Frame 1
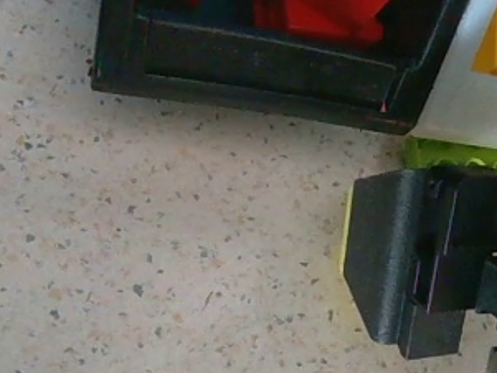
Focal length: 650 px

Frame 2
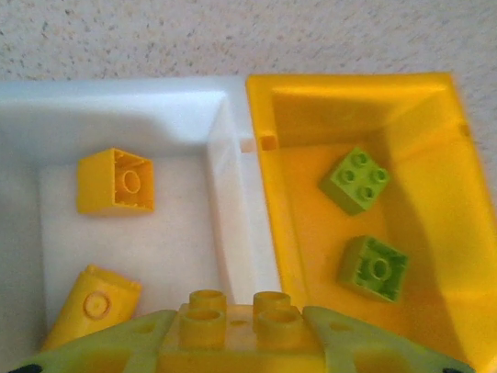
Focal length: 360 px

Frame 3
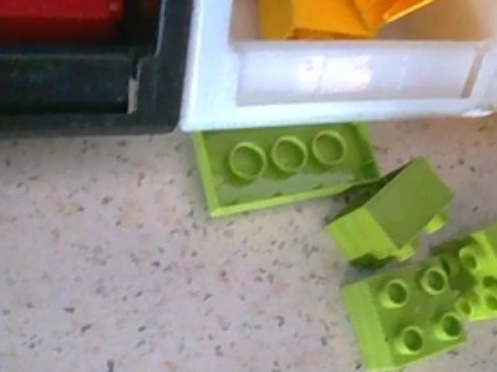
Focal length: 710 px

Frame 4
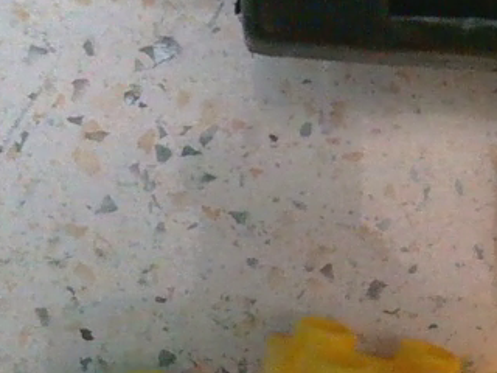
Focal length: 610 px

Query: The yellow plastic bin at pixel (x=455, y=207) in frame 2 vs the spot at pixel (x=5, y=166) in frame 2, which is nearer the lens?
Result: The spot at pixel (x=5, y=166) in frame 2
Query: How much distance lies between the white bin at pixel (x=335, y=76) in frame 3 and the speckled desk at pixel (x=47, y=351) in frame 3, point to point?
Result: About 125 mm
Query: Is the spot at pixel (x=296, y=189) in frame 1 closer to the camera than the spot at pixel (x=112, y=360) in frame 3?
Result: Nope
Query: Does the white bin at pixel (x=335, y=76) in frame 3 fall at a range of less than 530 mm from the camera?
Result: Yep
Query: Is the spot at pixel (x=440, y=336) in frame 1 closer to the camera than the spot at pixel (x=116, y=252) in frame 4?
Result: Nope
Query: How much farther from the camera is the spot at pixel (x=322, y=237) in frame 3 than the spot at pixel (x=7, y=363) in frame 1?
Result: 54 mm
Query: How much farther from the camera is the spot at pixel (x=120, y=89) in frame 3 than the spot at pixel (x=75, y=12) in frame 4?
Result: 109 mm
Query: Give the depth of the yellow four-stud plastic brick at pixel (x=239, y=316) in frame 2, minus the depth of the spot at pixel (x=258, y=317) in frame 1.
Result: -149 mm
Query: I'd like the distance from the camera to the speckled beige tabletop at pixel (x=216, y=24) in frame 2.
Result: About 264 mm
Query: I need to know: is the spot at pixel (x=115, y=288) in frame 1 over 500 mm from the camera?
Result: Nope
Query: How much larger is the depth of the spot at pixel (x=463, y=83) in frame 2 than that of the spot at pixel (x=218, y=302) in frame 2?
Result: About 228 mm
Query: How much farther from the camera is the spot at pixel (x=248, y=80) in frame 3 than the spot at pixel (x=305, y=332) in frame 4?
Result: 128 mm
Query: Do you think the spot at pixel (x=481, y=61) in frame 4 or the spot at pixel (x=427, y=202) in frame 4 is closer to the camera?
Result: The spot at pixel (x=481, y=61) in frame 4
